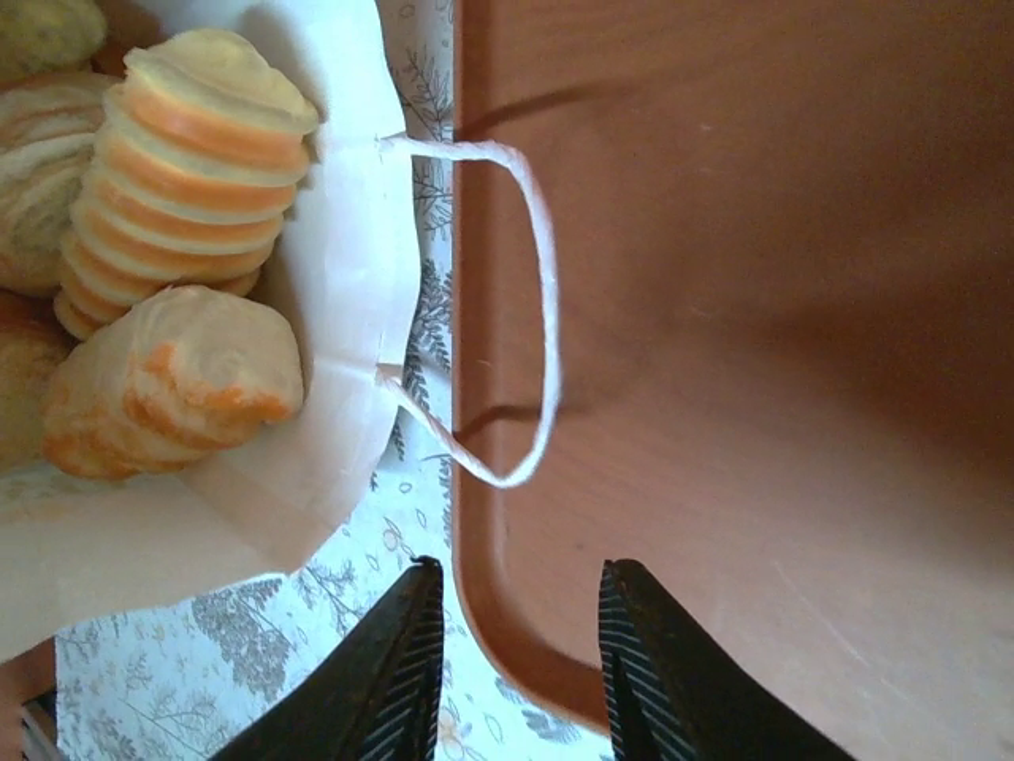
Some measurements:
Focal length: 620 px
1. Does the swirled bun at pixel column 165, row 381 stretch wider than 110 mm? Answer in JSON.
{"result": false}
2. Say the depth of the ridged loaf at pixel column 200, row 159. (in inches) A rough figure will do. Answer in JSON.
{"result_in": 7}
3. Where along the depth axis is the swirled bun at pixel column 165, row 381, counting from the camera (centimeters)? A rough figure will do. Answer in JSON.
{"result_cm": 20}
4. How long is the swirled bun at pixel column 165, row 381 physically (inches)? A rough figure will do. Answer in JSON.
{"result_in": 4}
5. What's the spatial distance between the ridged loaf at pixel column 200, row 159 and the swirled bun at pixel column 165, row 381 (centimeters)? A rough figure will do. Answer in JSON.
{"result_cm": 7}
